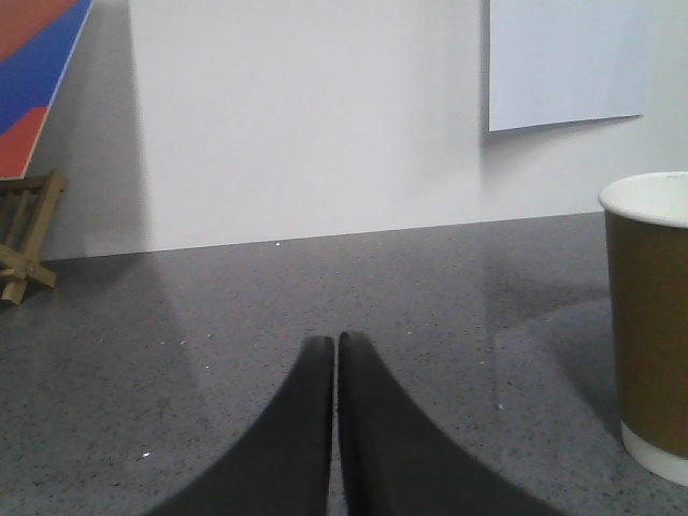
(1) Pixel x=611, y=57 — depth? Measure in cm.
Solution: 58.9 cm
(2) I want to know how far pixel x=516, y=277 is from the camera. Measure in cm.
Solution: 49.0 cm
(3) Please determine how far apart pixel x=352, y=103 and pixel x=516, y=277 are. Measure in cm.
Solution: 28.4 cm
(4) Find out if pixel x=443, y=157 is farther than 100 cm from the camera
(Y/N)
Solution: N
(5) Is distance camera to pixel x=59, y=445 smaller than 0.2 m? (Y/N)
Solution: N
